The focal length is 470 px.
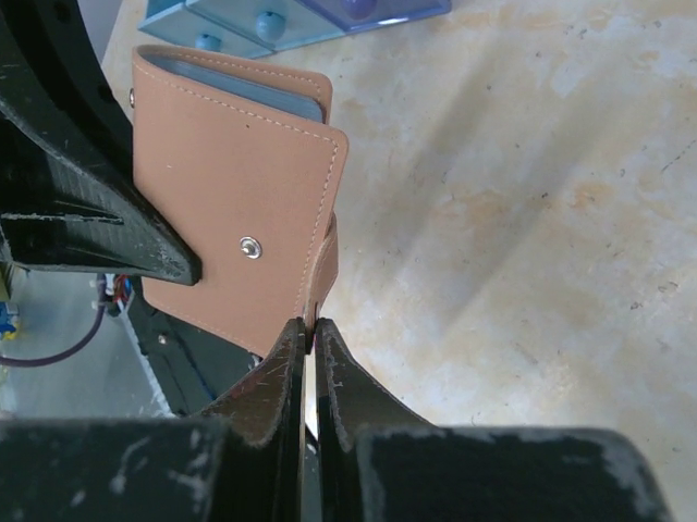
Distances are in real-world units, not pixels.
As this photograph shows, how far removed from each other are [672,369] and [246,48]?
1.088ft

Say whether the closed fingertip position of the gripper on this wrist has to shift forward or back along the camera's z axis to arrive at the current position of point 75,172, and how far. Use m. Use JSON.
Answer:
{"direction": "forward", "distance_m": 0.022}

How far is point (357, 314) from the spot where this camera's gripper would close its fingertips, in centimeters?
14.0

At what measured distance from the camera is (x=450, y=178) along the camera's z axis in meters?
0.253

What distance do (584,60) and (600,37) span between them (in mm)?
11

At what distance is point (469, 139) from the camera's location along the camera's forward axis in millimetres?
247

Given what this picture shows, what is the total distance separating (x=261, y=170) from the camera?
0.496 ft

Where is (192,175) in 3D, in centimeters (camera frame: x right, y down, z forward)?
(-5.4, -3.0, 16.1)

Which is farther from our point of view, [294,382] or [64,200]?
[64,200]

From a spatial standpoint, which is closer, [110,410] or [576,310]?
[576,310]

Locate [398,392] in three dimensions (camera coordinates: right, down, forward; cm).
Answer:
(2.7, 7.3, 26.4)

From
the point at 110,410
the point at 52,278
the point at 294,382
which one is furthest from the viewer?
the point at 52,278

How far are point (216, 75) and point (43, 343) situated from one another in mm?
650

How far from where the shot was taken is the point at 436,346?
0.250 metres

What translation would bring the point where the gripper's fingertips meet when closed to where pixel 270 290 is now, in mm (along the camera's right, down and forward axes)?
(-18, -10, 27)

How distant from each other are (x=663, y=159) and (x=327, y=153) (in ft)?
0.462

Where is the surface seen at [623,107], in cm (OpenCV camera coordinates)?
(11.5, -6.5, 20.2)

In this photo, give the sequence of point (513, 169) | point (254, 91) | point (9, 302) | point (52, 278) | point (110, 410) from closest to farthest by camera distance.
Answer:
point (254, 91)
point (513, 169)
point (110, 410)
point (52, 278)
point (9, 302)

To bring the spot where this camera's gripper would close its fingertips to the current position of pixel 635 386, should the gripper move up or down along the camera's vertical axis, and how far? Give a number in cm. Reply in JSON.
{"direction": "down", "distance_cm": 2.9}

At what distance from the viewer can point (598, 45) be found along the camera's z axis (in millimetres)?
210

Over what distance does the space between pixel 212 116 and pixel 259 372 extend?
88 mm

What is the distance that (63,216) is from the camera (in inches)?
6.96

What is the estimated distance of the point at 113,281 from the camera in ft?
1.644

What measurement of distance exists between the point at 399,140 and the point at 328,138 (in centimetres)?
14.4

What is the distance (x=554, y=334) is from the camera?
213 millimetres

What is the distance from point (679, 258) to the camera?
0.609 ft

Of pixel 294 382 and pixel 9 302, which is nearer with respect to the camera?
pixel 294 382
